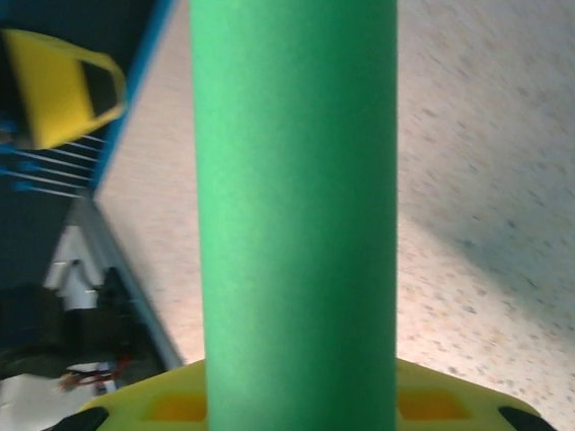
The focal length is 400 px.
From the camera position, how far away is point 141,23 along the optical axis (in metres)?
0.627

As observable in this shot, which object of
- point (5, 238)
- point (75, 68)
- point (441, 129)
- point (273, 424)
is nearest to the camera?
point (273, 424)

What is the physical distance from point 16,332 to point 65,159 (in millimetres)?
365

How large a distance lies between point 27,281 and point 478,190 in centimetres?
78.2

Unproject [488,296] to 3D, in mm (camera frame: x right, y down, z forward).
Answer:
(114, 46, 221)

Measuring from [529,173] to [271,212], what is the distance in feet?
0.711

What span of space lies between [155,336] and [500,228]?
38.0 cm

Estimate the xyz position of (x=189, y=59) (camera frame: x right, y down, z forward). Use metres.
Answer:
(-0.124, -0.198, 0.505)

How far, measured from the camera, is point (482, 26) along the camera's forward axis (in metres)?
0.248

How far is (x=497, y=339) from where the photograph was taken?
0.702ft

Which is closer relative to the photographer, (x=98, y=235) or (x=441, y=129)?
(x=441, y=129)

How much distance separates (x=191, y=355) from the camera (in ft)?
1.320

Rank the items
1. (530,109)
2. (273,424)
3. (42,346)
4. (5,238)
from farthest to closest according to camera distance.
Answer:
(5,238) → (42,346) → (530,109) → (273,424)

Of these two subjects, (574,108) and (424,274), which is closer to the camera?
(574,108)

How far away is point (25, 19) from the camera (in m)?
0.546

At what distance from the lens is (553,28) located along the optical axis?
219 millimetres

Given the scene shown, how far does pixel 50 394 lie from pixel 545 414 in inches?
26.95

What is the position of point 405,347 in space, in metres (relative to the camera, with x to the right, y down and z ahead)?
(0.075, 0.084, 0.249)

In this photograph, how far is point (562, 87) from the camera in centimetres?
21.1

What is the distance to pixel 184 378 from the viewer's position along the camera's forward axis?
0.073 metres

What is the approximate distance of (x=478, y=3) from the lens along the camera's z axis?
25.2cm

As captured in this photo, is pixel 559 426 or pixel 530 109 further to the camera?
pixel 530 109

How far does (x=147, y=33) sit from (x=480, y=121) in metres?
0.563
